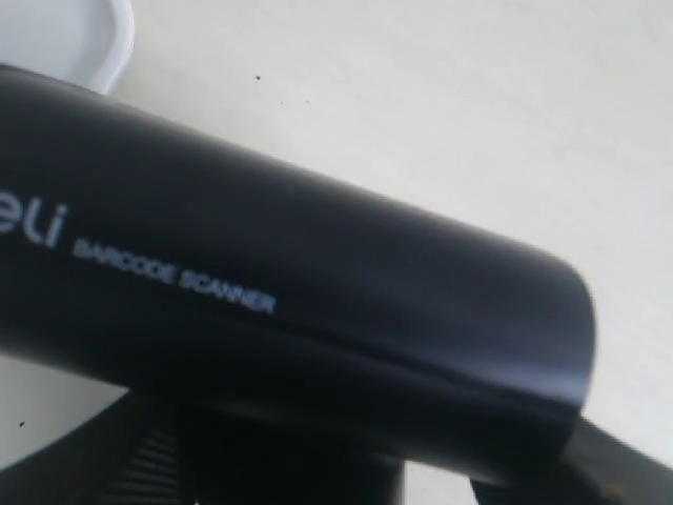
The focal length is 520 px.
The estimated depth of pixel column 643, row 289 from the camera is 211 millimeters.
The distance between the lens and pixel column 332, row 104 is 207 millimeters.
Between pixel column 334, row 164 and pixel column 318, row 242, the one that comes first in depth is pixel column 318, row 242.
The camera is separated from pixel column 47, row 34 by 194 millimeters.
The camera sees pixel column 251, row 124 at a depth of 201 millimeters.
